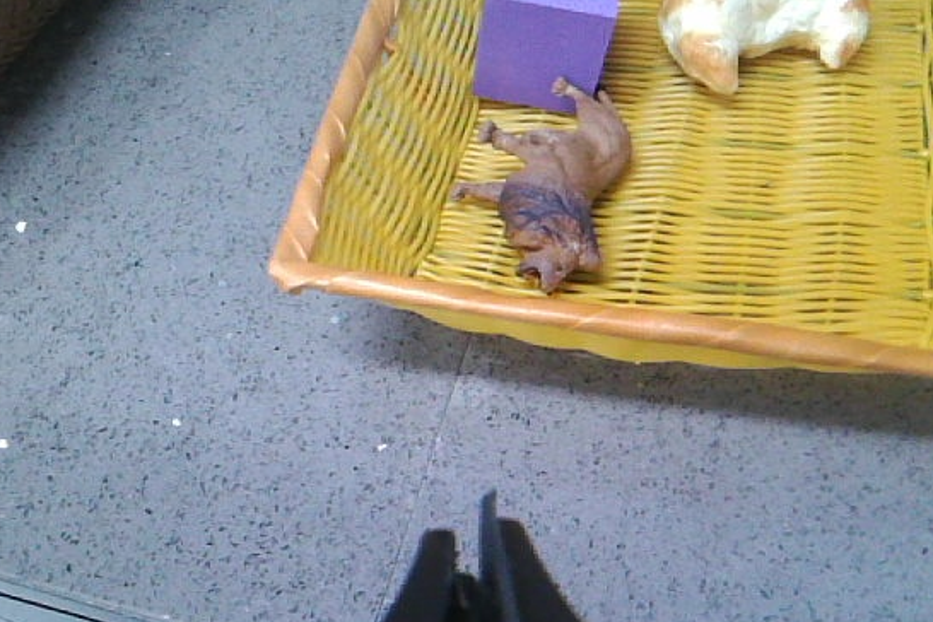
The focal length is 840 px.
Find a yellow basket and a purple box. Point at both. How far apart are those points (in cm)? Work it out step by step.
Yellow basket: pixel (815, 217), depth ≈ 37.6 cm
Purple box: pixel (545, 29), depth ≈ 37.8 cm
Gap across the image ≈ 14.6 cm
Depth gap = 37.8 − 37.6 = 0.2 cm
Distance = √(gap across the image² + depth gap²) = √(14.6² + 0.2²) = 14.6 cm
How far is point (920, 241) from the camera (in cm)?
36.7
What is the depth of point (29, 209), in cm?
42.1
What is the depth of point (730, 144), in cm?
40.3
